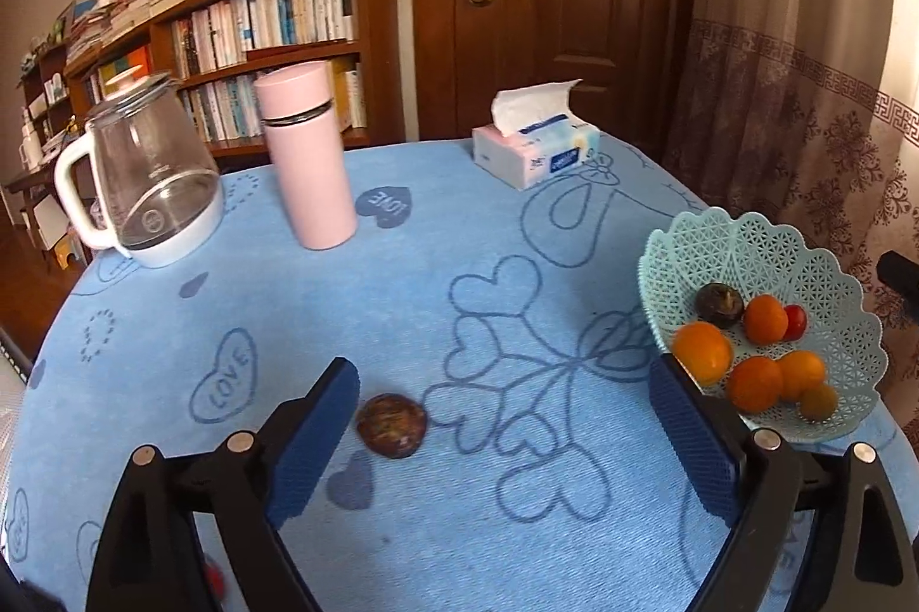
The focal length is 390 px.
Operator: If a tool sweeps the tissue pack leftward in the camera image, does the tissue pack get closer to the pink flask?
Robot: yes
Operator: Suppose the pink flask and the tissue pack switched positions. On which side of the pink flask would the tissue pack then be, left or right?
Robot: left
Operator: Suppose someone stood far beyond both objects, looking straight back toward the camera. Which would be nearer to them, the pink flask or the tissue pack?
Robot: the tissue pack
Operator: Suppose you stand behind the camera facing the same way. Which shoulder, right or left, is the pale green basket @ [755, 255] farther from?
Robot: left
Operator: Which statement about distance from the camera is true: the tissue pack is nearer or the orange @ [698, 346] is nearer?
Robot: the orange is nearer
